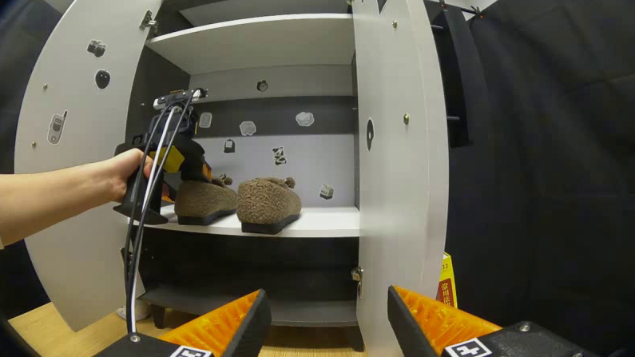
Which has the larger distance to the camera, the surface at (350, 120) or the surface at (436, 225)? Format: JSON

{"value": "surface at (350, 120)"}

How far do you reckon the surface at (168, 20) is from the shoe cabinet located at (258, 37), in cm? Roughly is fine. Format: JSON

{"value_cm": 28}

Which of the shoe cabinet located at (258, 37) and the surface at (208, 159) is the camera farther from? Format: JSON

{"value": "surface at (208, 159)"}

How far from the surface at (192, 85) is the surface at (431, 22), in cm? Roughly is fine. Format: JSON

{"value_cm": 99}

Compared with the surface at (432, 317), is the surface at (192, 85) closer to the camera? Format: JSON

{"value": false}

